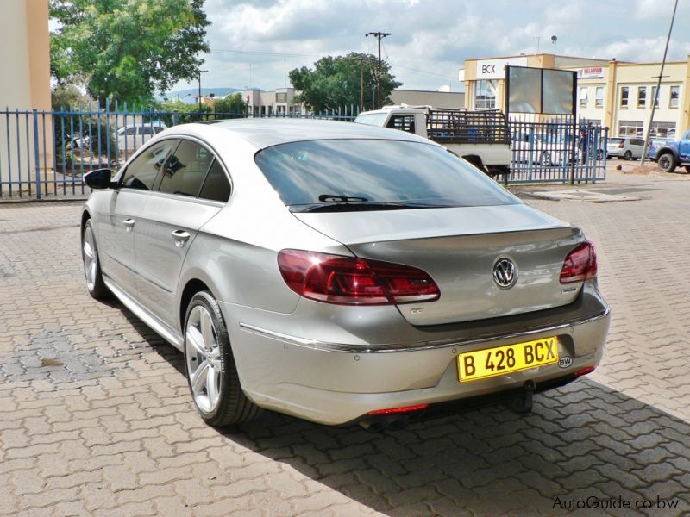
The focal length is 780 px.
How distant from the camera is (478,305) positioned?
329 centimetres

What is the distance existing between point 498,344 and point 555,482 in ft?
2.32

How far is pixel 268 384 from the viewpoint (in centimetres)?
339

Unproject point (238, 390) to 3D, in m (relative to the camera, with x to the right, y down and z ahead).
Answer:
(-0.51, 0.63, 3.68)

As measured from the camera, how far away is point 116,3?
4759cm

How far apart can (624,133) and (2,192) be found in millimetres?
66410

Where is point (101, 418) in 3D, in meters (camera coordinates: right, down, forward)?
(-1.29, 0.85, 4.10)

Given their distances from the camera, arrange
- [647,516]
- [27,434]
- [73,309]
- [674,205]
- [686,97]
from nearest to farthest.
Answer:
[647,516] < [27,434] < [73,309] < [674,205] < [686,97]

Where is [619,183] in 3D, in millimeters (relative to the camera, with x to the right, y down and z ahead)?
(9274, -2548, 26172)

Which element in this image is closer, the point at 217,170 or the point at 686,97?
the point at 217,170

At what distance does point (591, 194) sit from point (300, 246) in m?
18.9

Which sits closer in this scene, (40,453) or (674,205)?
(40,453)

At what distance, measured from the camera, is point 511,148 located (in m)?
21.1

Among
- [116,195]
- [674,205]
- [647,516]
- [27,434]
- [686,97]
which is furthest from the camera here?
[686,97]

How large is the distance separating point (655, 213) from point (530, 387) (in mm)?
14115

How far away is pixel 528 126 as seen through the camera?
76.0 ft

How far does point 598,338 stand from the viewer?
145 inches

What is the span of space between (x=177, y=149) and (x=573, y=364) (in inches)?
106

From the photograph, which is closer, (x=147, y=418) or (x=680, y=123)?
(x=147, y=418)

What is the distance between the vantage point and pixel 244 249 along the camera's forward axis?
3525 mm

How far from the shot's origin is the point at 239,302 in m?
3.51

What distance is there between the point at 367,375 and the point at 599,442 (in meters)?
1.50

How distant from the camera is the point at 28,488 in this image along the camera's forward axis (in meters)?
3.30
